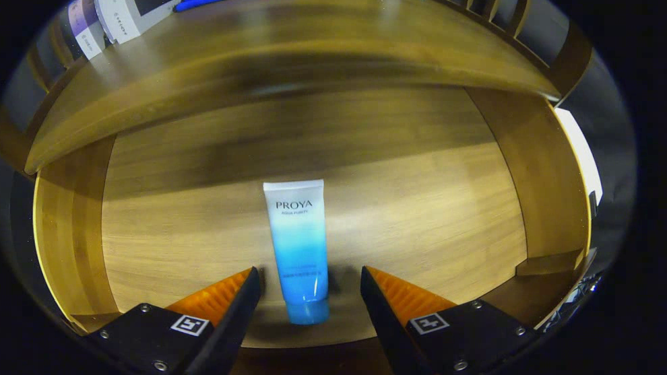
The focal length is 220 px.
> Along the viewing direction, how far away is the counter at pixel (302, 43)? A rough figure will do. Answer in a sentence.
The counter at pixel (302, 43) lies at roughly 0.09 metres from the camera.
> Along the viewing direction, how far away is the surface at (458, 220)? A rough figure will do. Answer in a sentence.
The surface at (458, 220) lies at roughly 0.19 metres from the camera.
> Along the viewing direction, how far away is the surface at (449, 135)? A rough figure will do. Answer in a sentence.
The surface at (449, 135) lies at roughly 0.22 metres from the camera.
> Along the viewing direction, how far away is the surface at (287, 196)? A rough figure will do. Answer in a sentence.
The surface at (287, 196) lies at roughly 0.17 metres from the camera.
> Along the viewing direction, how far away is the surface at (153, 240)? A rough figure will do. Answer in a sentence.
The surface at (153, 240) lies at roughly 0.15 metres from the camera.
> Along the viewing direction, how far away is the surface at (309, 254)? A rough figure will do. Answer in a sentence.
The surface at (309, 254) lies at roughly 0.15 metres from the camera.
